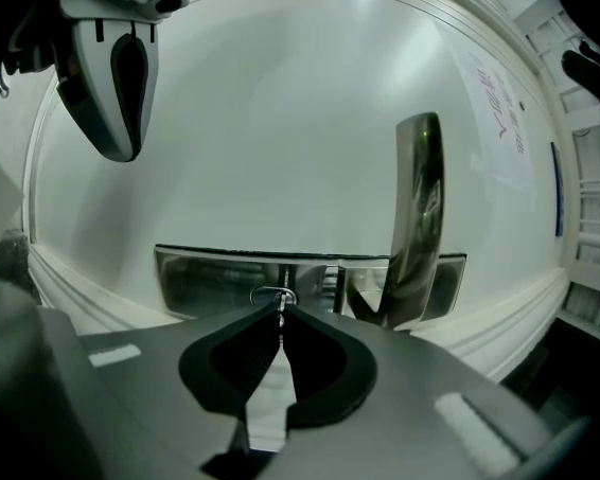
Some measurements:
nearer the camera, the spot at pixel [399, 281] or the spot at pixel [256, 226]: the spot at pixel [399, 281]
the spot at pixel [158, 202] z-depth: 12.4 centimetres
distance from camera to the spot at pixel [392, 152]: 12.2 centimetres
